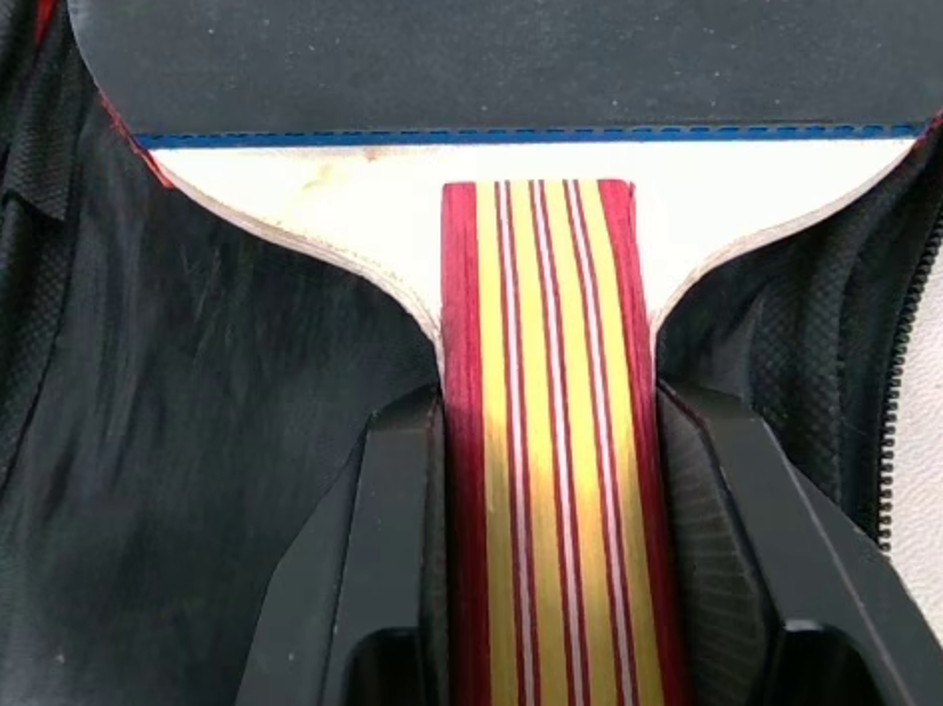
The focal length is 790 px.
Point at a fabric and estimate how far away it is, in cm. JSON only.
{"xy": [567, 629], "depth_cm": 7.5}
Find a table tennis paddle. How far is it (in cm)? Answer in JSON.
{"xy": [527, 90], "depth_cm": 11.6}
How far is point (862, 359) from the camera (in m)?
0.118
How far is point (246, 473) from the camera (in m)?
0.118
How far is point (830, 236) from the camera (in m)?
0.120
